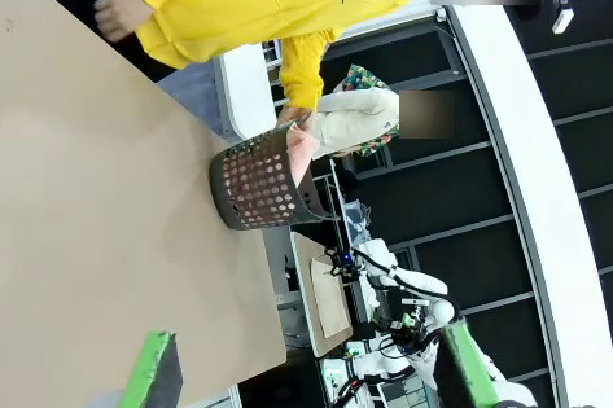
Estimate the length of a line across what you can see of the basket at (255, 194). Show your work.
Physical span ≈ 19.9 cm
Opposite edges: (242, 143), (278, 225)
Apparent span = √((278 − 242)² + (225 − 143)²) = 90 px
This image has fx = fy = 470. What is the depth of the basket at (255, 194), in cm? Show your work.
Distance from the camera = focal length × physical span / apparent span = 470 × 19.9 / 90 = 103.9 cm
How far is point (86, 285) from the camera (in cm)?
52.7
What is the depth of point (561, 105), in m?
4.013
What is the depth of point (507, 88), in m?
4.160
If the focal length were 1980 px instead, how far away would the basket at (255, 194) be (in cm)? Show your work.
Distance from the camera = focal length × physical span / apparent span = 1980 × 19.9 / 90 = 437.8 cm
